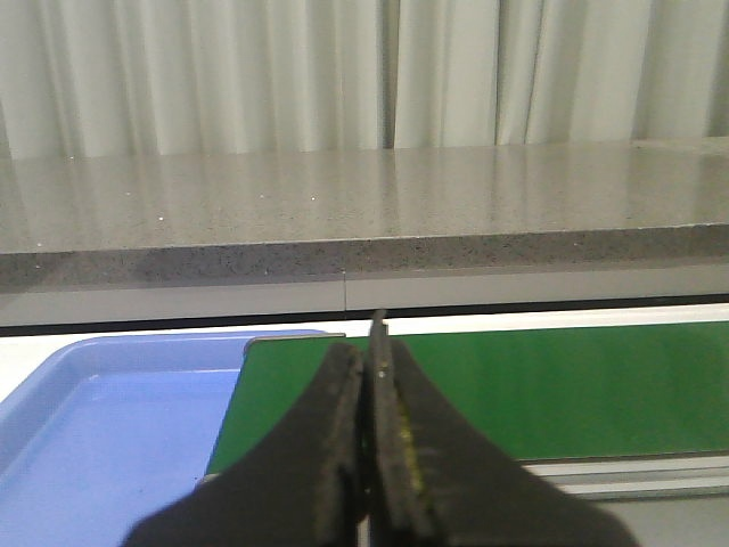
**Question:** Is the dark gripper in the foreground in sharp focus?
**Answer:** No, it's blurry

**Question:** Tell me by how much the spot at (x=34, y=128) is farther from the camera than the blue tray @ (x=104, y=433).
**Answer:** approx. 25.7 inches

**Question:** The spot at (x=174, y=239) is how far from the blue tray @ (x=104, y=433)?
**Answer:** approx. 9.1 inches

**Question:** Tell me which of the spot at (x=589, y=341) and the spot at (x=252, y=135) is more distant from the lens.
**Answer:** the spot at (x=252, y=135)

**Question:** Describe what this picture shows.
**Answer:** A blurry dark gripper points toward a flat green surface beside a blue tray, with a speckled stone-like ledge and pale vertical curtains or blinds behind.

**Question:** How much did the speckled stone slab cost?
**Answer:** Can't tell from the photo

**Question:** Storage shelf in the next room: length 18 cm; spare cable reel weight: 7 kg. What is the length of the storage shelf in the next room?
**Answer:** The storage shelf is 18 cm long.

